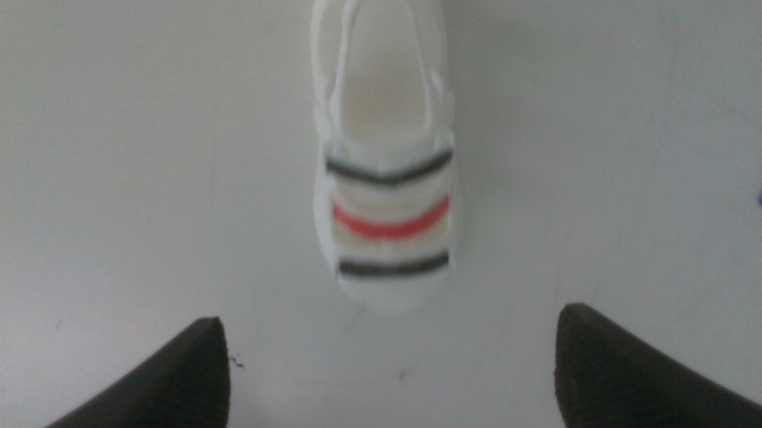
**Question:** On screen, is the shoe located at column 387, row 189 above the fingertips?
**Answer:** yes

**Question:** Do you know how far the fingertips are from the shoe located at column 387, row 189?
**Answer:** 6.9cm

